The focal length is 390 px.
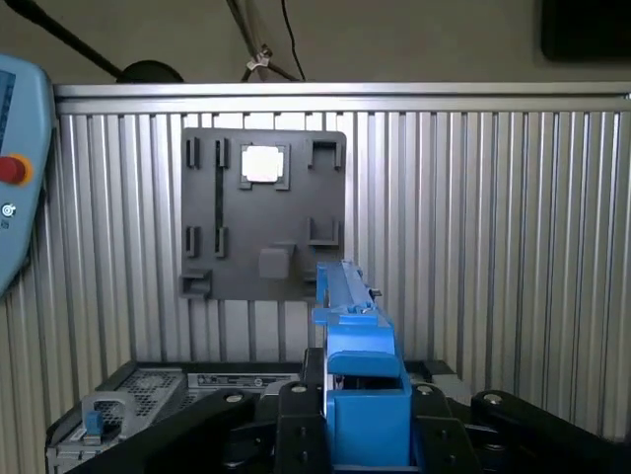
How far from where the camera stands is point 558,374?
0.53m

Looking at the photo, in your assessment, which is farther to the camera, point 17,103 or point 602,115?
point 602,115

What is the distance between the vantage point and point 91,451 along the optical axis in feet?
1.13

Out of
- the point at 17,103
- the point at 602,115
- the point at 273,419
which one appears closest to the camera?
the point at 273,419

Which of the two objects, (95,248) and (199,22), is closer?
(95,248)

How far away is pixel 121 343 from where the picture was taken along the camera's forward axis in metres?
0.51

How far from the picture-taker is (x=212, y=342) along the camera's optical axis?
510mm

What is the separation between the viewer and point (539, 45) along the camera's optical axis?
1.28m

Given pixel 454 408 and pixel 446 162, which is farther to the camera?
pixel 446 162

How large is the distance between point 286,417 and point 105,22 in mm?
1540

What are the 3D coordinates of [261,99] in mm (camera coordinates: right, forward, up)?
(-70, 487, 177)

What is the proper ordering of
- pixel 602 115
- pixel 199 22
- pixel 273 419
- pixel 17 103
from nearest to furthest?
1. pixel 273 419
2. pixel 17 103
3. pixel 602 115
4. pixel 199 22

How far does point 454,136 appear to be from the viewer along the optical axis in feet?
1.62

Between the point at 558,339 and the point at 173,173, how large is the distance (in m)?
0.56

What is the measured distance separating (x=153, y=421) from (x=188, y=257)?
0.626 ft

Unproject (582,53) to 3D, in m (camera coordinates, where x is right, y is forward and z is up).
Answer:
(0.869, 1.254, 0.608)

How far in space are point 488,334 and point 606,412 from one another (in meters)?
0.21

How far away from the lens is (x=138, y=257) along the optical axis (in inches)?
19.66

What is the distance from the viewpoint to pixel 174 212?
49.5 centimetres

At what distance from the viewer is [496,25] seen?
1271 mm

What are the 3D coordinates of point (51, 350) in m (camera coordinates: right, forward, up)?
(-0.353, 0.507, -0.147)

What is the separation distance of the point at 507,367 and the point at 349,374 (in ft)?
1.68

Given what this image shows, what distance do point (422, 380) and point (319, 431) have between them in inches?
17.10
